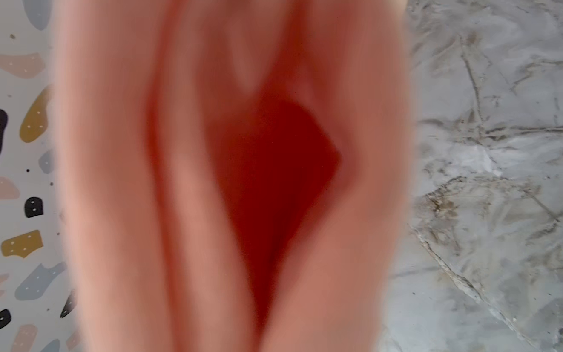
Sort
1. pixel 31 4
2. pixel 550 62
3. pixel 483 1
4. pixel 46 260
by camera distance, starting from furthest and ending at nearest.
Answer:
1. pixel 483 1
2. pixel 550 62
3. pixel 46 260
4. pixel 31 4

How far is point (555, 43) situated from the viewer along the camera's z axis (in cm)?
32.8

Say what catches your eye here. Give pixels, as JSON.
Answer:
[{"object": "salmon-peach t-shirt", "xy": [234, 200]}]

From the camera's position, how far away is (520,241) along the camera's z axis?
11.71 inches

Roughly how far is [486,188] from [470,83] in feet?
0.335

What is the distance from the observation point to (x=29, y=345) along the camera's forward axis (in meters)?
0.276

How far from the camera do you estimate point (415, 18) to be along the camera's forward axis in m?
0.358

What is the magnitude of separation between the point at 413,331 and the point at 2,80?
0.460 m

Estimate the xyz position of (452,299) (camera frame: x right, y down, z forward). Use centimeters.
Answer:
(16.1, 11.3, 29.6)

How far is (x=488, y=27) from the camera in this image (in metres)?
0.342

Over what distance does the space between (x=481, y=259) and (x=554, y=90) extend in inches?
6.38

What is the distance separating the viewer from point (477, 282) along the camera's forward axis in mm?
296

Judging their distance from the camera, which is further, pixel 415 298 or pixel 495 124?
pixel 495 124

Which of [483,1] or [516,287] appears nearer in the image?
[516,287]

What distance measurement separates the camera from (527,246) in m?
0.295

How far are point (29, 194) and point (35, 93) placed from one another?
3.94 inches

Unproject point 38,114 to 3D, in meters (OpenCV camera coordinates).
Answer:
(-0.259, -0.061, 0.276)

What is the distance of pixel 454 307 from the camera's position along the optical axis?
0.965ft
